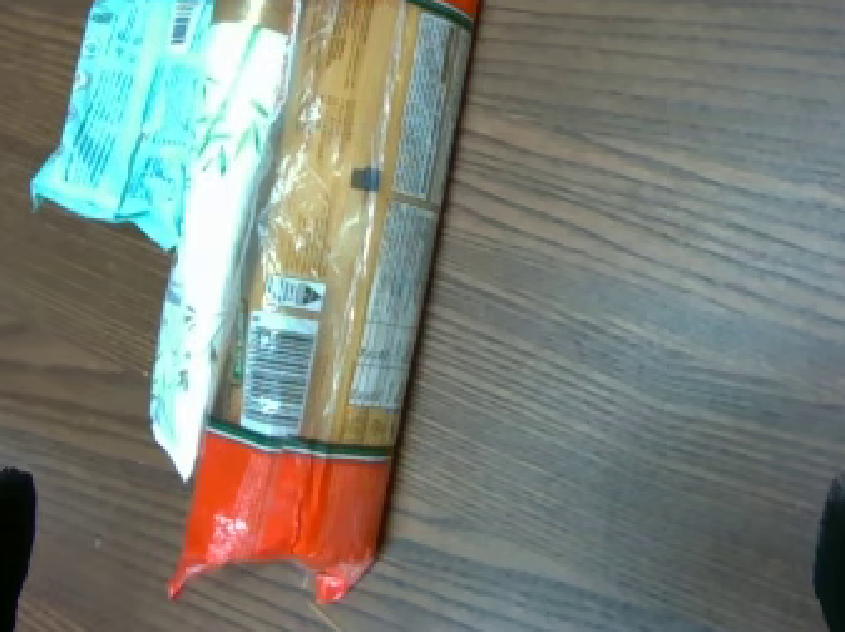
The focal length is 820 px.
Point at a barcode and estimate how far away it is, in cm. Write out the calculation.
Pixel: (279, 364)
Edges: (267, 435), (284, 316)
Apparent size = √((284 - 267)² + (435 - 316)²) = 120 px
Physical size ≈ 4.4 cm
Depth = focal length · physical size / apparent size = 820 · 4.4 / 120 = 30.1 cm
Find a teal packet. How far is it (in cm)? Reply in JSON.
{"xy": [111, 176], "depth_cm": 38.0}
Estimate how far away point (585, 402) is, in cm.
31.7
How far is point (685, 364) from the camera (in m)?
0.306
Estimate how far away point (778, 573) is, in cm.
28.4
